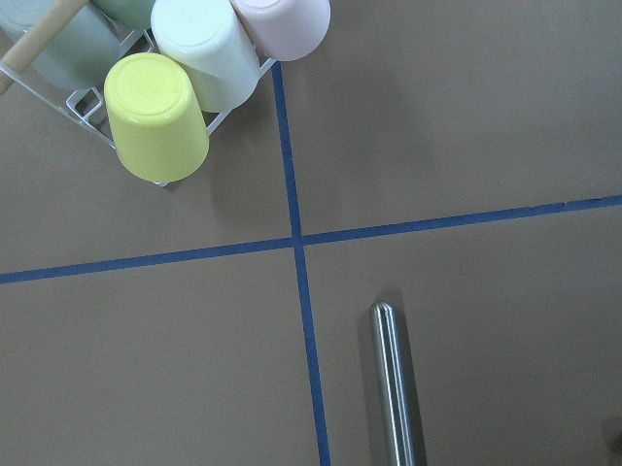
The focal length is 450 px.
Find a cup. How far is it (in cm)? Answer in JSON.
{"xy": [154, 112], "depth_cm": 30.2}
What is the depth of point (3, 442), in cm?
43.3
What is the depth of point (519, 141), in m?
0.45
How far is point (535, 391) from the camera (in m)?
0.43
